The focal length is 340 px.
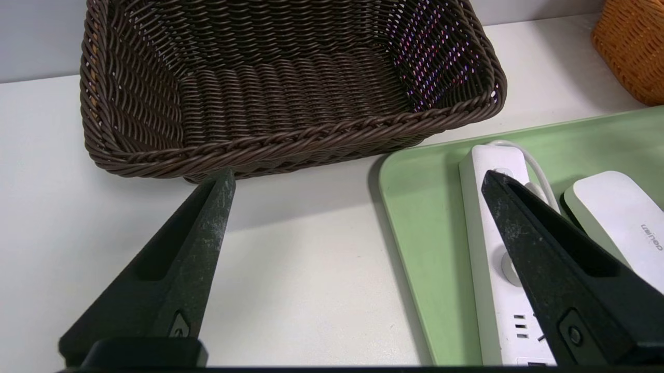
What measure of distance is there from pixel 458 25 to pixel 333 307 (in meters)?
0.256

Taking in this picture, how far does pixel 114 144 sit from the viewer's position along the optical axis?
0.691 ft

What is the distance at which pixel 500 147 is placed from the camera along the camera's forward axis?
11.98 inches

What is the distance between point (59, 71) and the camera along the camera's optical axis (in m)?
0.359

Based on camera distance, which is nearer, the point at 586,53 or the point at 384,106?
the point at 384,106

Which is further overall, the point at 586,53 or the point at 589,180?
the point at 586,53

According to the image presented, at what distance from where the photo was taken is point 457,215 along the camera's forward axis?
306mm

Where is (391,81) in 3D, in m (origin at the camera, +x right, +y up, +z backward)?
(0.066, 0.116, -0.362)

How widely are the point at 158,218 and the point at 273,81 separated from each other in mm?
178

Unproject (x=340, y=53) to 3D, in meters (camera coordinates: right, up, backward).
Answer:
(0.010, 0.153, -0.376)

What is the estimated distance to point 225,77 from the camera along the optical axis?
0.352 meters

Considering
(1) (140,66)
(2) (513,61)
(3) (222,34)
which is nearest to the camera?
(1) (140,66)

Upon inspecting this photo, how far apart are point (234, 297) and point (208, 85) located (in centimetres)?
21.5

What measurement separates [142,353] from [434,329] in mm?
249

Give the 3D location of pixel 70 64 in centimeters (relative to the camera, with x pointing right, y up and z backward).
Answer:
(-28.0, 13.4, -35.5)

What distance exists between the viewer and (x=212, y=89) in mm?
343

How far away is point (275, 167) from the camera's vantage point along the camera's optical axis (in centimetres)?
30.6

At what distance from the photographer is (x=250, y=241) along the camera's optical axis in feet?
0.953

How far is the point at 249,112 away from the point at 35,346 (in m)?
0.255

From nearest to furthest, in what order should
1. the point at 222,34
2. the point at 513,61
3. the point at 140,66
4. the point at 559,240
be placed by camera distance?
the point at 559,240, the point at 140,66, the point at 222,34, the point at 513,61

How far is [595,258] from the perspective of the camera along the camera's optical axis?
0.080 metres

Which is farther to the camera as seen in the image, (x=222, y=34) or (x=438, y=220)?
(x=222, y=34)

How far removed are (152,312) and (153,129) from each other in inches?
9.79
